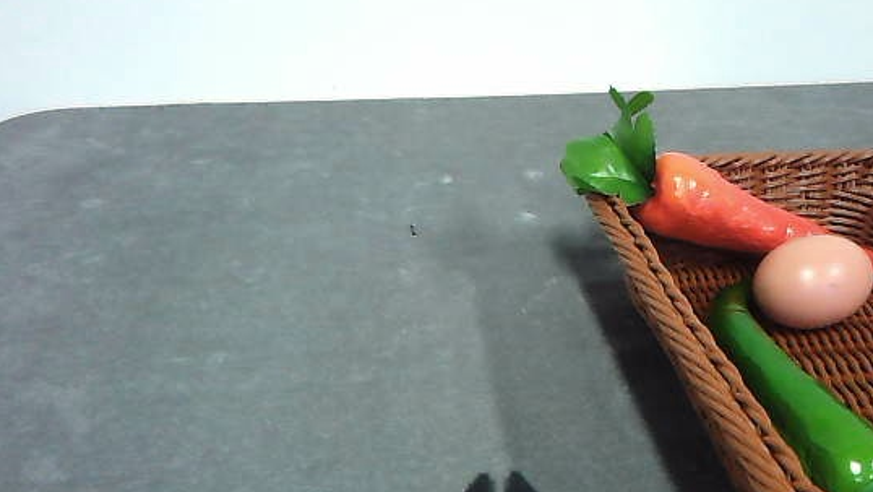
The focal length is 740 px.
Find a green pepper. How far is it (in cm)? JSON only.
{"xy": [847, 457], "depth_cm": 24.9}
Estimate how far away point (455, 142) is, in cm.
63.8
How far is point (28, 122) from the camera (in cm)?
67.1
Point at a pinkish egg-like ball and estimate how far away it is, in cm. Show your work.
Position in the image: (815, 281)
Edges: (813, 236), (813, 327)
Apparent span = 327 − 236 = 91 px
True span ≈ 4.4 cm
Depth = focal length × true span ÷ apparent span = 740 × 4.4 ÷ 91 = 35.8 cm
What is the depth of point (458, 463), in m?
0.307
